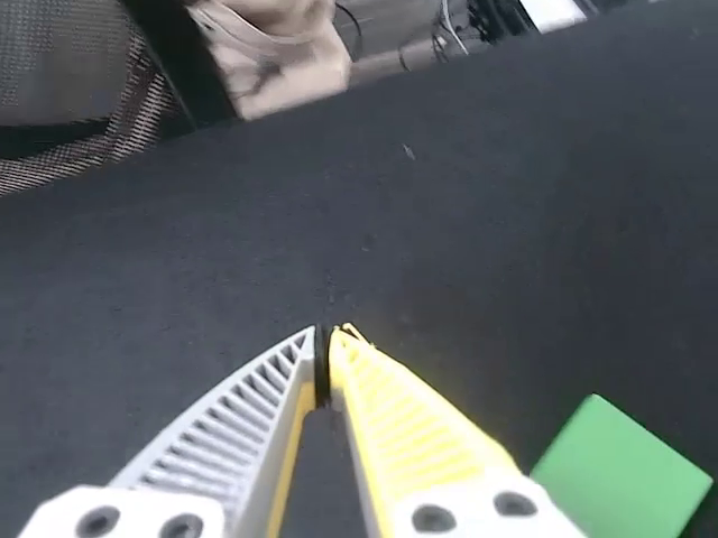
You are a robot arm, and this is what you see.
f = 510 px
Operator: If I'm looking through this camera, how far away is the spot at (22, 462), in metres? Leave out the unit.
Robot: 0.161
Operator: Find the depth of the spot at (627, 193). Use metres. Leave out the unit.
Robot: 0.167
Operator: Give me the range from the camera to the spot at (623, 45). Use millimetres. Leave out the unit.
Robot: 193
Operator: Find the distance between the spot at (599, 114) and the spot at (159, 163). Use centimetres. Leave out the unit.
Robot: 16.6
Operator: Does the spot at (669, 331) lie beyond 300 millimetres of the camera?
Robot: no
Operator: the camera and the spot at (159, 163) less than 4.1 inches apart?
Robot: no
